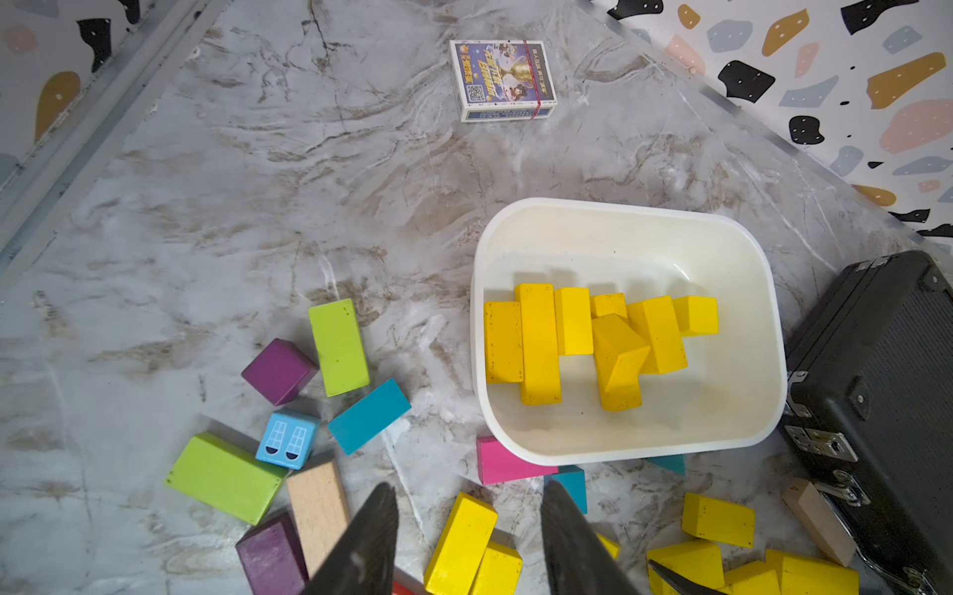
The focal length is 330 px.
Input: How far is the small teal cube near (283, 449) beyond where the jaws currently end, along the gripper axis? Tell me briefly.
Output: Still 8.9 cm.
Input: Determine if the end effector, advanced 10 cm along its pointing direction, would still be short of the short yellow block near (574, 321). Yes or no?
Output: Yes.
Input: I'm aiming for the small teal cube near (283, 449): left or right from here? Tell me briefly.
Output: Hmm, left.
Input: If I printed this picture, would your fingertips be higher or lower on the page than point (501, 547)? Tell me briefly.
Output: The fingertips are higher in the picture.
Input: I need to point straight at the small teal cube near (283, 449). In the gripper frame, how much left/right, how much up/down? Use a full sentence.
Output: Move the gripper 11.9 cm to the left and 8.1 cm down.
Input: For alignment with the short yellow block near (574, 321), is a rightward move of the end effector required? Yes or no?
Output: Yes.
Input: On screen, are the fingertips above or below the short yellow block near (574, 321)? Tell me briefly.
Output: The fingertips appear below the short yellow block near (574, 321) in the photo.
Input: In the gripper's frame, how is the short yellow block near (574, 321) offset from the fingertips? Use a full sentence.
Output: It's 7.9 cm to the right, 3.4 cm down and 16.1 cm forward.
